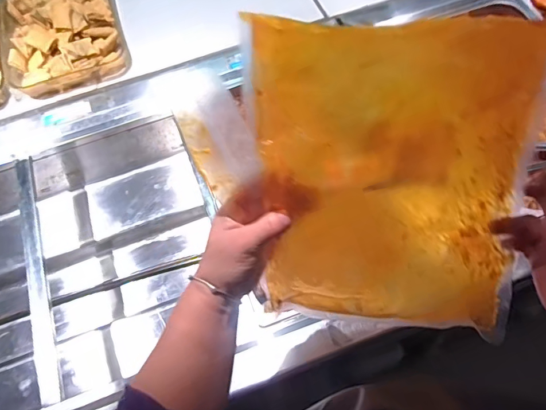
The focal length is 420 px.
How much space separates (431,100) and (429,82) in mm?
16

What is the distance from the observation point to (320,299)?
453 millimetres

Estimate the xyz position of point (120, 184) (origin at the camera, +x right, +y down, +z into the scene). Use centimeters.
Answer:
(-34.6, -4.5, 97.9)

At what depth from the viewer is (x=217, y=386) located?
408 millimetres

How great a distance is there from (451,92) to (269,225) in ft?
0.657

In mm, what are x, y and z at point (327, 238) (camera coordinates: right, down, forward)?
(56, 35, 434)

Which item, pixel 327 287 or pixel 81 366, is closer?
pixel 327 287

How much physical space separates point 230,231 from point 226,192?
37 mm

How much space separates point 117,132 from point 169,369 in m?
0.647

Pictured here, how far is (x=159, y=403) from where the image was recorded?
0.377 metres

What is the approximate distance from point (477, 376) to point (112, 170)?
105.5 centimetres

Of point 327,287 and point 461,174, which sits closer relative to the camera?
point 461,174

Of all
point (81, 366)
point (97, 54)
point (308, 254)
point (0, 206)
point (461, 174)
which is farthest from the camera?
point (0, 206)

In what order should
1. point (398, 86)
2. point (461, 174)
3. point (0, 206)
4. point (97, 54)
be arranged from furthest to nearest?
point (0, 206)
point (97, 54)
point (461, 174)
point (398, 86)

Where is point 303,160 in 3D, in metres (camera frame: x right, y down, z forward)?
(0.027, -0.039, 0.381)

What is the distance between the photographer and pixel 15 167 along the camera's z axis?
864mm

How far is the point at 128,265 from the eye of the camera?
984mm

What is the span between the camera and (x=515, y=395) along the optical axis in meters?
1.039

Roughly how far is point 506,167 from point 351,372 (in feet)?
2.720

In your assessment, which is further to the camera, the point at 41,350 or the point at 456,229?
the point at 41,350

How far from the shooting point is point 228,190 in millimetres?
413

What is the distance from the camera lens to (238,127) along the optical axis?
39.3 cm

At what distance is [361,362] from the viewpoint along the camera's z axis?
1.081 m
